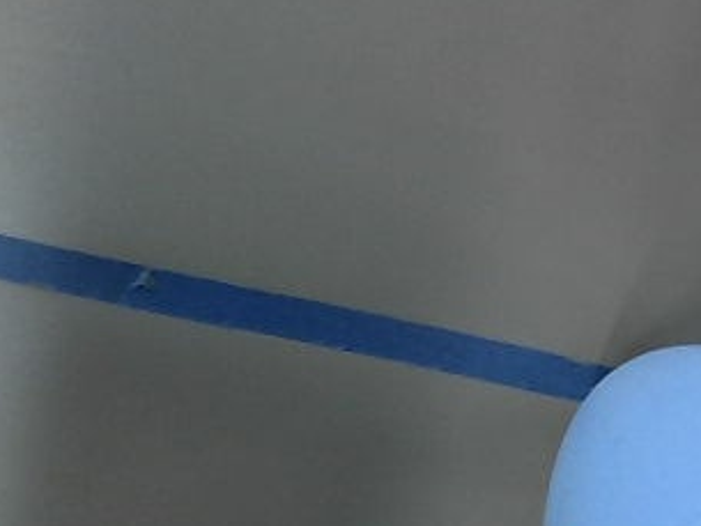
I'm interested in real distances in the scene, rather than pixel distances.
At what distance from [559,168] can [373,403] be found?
0.070 m

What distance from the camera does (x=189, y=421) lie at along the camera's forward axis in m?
0.251

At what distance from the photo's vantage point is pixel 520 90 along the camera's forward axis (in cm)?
24.1

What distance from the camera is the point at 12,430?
0.825 ft

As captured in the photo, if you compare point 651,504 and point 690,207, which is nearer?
point 651,504

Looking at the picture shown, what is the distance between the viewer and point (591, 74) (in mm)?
241

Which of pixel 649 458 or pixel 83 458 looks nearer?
pixel 649 458

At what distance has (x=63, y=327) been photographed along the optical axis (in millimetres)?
249

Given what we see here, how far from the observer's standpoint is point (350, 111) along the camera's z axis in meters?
0.242

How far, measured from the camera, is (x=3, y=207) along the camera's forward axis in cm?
24.6

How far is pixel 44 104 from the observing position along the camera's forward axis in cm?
24.3

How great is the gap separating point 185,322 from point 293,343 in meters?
0.025

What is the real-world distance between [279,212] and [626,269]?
82 millimetres

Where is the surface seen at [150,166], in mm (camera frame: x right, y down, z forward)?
(-44, -21, 244)

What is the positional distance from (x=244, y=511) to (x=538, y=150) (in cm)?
10.9

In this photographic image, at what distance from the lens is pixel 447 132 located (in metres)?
0.243

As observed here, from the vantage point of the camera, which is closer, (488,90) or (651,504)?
(651,504)

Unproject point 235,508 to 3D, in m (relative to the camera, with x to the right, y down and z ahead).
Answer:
(-0.027, 0.058, 0.253)

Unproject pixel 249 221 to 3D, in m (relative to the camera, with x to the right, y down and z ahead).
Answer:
(-0.023, -0.009, 0.245)

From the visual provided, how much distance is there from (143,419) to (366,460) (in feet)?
0.171

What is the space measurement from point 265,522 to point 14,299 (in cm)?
7.6
